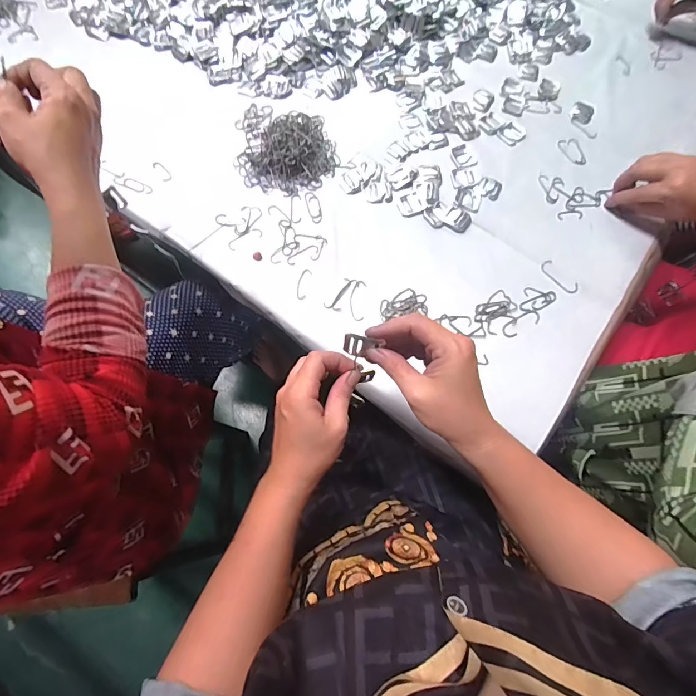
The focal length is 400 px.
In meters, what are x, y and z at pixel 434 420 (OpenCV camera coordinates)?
(0.065, 0.055, 0.304)

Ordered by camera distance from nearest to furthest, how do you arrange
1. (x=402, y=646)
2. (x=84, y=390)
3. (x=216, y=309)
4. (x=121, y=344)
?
(x=402, y=646), (x=84, y=390), (x=121, y=344), (x=216, y=309)

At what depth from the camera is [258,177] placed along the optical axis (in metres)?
0.535

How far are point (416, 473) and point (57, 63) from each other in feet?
2.659

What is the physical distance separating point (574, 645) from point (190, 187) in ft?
1.951

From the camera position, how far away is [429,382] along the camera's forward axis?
0.306 meters

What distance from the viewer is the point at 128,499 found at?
47.6 centimetres

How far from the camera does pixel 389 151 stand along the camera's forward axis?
55.8 centimetres

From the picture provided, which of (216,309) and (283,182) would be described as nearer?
(283,182)

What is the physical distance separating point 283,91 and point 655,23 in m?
0.611

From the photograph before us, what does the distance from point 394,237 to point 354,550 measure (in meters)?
0.362

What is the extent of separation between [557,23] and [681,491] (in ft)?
2.398

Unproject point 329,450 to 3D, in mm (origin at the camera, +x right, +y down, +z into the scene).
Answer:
(-15, 86, 336)

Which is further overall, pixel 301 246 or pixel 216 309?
pixel 216 309

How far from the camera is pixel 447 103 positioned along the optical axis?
1.931 feet

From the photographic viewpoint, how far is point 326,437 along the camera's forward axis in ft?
1.088

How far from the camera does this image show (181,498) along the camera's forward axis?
583 mm

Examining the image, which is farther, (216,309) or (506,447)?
(216,309)

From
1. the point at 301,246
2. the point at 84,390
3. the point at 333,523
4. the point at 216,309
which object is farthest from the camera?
the point at 216,309

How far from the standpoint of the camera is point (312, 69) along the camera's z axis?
601 millimetres

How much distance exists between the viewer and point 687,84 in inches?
24.57

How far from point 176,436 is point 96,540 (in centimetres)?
15.0

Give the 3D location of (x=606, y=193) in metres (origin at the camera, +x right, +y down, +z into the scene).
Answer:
(0.348, -0.208, 0.538)
